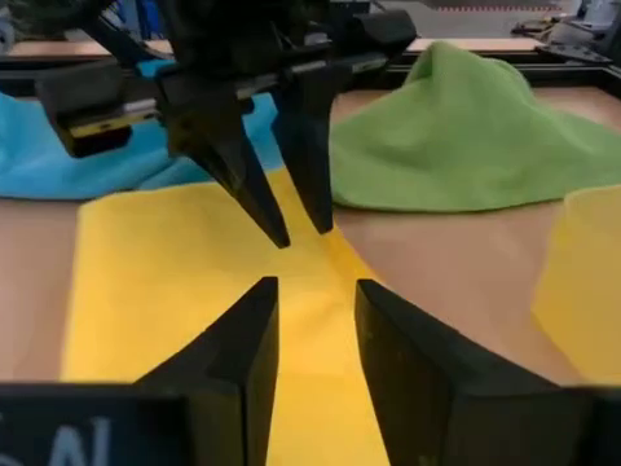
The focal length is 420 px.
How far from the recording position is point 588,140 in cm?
33.3

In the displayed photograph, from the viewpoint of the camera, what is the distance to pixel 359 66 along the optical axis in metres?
0.22

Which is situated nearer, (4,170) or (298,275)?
(298,275)

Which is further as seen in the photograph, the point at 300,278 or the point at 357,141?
the point at 357,141

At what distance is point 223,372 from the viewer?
0.06 m

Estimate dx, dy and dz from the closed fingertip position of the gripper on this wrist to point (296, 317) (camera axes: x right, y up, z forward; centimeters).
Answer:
(-1.0, -2.4, 9.9)

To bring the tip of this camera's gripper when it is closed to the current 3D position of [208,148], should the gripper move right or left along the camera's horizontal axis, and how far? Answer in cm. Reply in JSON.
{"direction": "left", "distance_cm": 5.1}

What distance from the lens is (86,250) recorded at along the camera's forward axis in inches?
9.03

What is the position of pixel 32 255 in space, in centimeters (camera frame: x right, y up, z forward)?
(-16.5, -1.4, 23.7)

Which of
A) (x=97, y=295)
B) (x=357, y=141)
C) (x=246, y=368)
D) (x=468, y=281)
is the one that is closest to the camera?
(x=246, y=368)

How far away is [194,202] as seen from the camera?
25.9 cm

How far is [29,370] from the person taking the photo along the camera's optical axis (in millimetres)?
180

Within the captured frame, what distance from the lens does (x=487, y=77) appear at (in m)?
0.32

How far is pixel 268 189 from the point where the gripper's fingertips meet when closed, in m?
0.10

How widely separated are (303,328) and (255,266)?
51 mm

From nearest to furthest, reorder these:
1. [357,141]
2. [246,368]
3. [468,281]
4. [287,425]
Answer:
1. [246,368]
2. [287,425]
3. [468,281]
4. [357,141]

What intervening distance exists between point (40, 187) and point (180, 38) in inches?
6.49

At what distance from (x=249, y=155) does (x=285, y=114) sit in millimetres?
42

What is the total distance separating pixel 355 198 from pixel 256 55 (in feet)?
0.42

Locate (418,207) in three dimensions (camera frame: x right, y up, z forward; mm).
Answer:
(73, 17, 290)

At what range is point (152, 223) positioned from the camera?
24.5 cm

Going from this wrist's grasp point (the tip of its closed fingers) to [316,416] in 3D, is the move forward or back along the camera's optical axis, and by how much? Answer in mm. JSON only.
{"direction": "forward", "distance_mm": 65}

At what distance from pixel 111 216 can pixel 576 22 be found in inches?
177.26

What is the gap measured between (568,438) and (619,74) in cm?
57.3

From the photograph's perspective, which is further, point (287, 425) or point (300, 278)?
point (300, 278)

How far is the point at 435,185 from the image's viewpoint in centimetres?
30.7

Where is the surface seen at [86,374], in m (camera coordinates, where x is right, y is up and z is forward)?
(-0.099, -0.062, 0.176)
